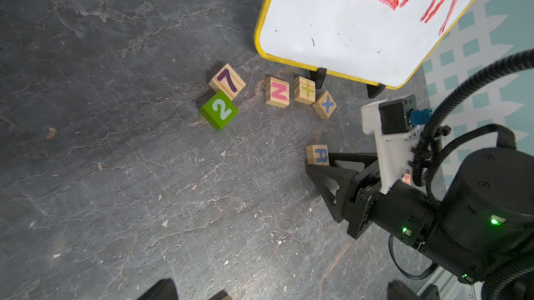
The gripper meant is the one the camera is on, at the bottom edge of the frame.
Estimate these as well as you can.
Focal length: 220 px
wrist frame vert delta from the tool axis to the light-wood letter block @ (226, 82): 5.3 centimetres up.
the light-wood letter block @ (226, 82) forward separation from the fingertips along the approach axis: 20.3 centimetres.
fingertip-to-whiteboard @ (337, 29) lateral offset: 7.6 centimetres right.
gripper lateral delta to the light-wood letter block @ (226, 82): 5.9 centimetres left.
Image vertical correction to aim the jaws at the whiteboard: Up.
